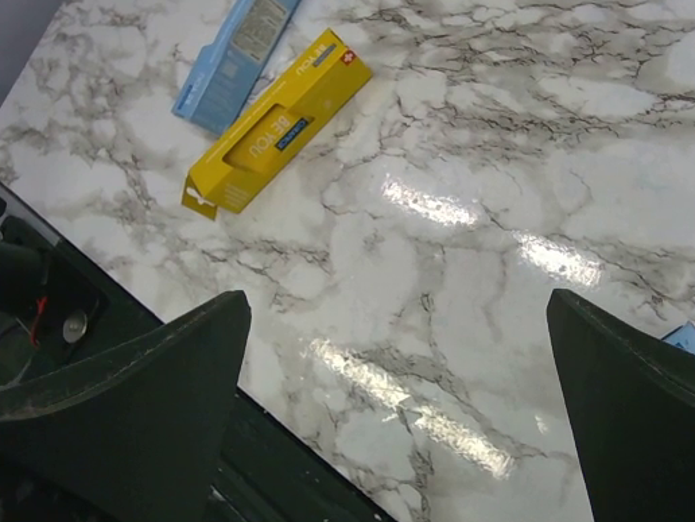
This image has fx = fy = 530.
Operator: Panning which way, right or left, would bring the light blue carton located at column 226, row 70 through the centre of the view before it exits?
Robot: left
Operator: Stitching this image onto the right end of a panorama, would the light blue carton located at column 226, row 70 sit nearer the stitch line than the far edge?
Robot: yes
